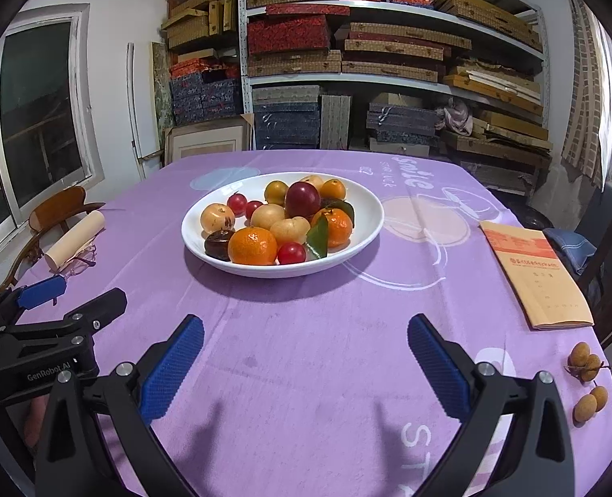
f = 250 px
Compared to the surface at <403, 228>, how much farther from the lens is the surface at <340, 117>?

Roughly 925 mm farther from the camera.

Compared to the surface at <143, 258>, how much farther from the lens is the surface at <504, 168>?

Roughly 771 mm farther from the camera.

Compared to the surface at <413, 357>, how much farther from the lens is the surface at <352, 228>?

Roughly 105 mm farther from the camera.

Compute the norm of the vector from the surface at <401, 375> to the surface at <340, 117>.

They're about 1382 mm apart.

How far is the surface at <401, 375> from me, looking through this camera?

Roughly 159 mm.

